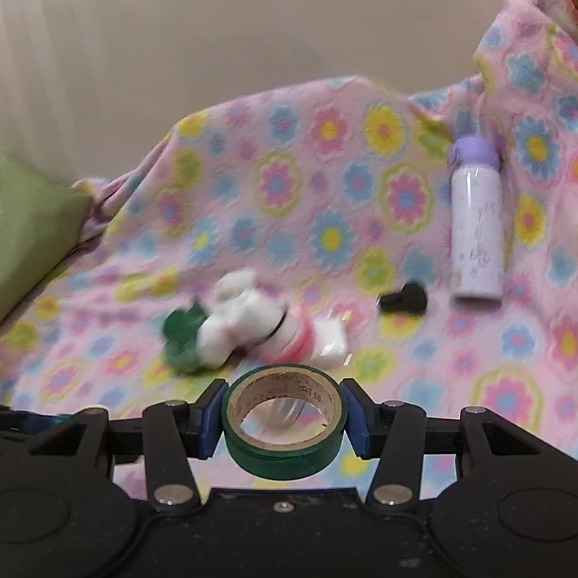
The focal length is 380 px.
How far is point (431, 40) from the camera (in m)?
0.367
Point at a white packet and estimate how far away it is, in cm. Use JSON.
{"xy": [330, 338], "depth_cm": 38.0}
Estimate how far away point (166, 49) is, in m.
0.460
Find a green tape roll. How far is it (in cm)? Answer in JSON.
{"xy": [284, 424], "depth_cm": 31.7}
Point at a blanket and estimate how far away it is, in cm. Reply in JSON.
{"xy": [376, 201], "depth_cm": 43.2}
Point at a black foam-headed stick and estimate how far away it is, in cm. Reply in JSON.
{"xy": [404, 298], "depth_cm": 40.1}
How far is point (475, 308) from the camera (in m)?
0.381
